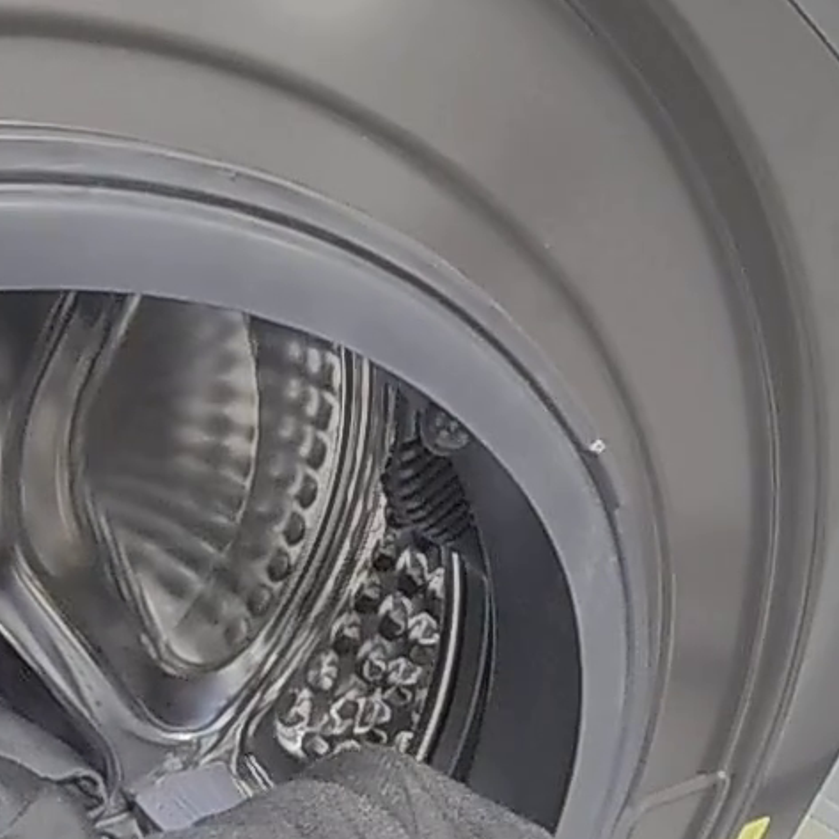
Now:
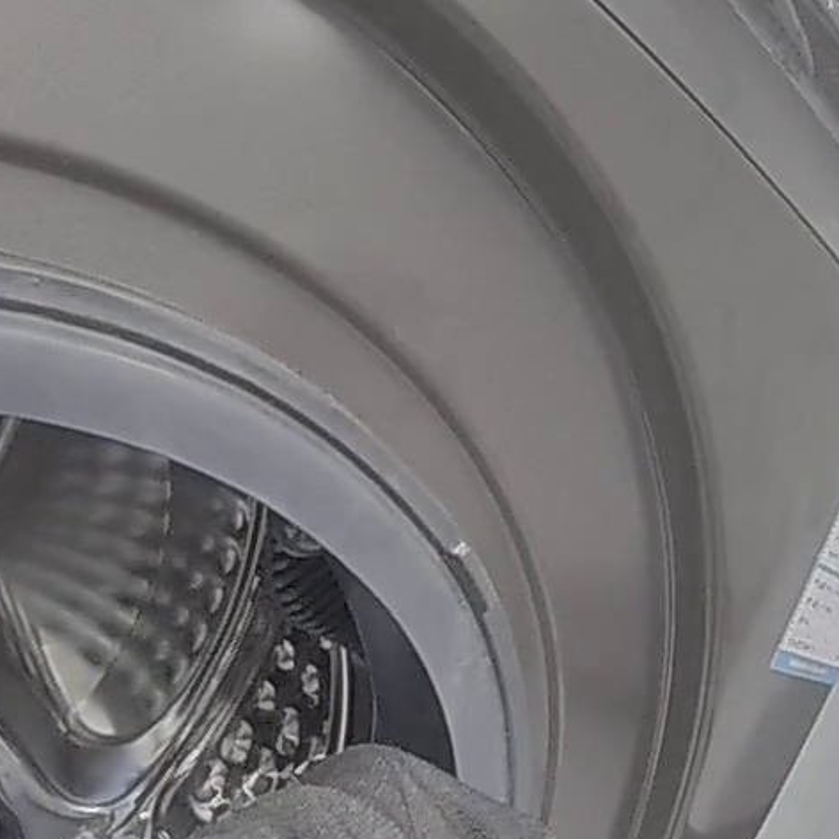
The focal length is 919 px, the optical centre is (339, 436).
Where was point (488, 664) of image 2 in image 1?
[615, 560]
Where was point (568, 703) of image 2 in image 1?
[679, 606]
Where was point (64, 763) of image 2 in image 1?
[155, 690]
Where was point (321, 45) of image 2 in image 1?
out of view
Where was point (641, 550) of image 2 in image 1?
[750, 458]
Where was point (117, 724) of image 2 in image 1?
[206, 652]
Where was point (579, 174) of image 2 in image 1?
[706, 91]
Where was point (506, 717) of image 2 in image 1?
[628, 616]
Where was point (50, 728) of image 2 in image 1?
[142, 655]
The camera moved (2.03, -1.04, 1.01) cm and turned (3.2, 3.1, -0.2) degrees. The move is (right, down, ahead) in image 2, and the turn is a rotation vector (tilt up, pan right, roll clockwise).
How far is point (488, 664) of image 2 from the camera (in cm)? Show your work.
In image 1: (615, 560)
Lens distortion: small
With the camera's turn undone = (615, 560) rotated by (-3.2, -3.1, 0.2) degrees = (563, 611)
Disparity in x = 563 − 488 = 75 px
Pixels from centre = 563 − 339 = 224 px
Depth = (focal length × move right − pixels from centre × move ahead) ÷ disparity = (919 × 2.03 − 224 × 1.01) ÷ 75 = (1865.57 − 226.24) ÷ 75 = 1639.33 ÷ 75 = 21.9 cm
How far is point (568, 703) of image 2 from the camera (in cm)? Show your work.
In image 1: (679, 606)
Lens distortion: too large to triangulate
Depth by eye ≈ 24.2 cm
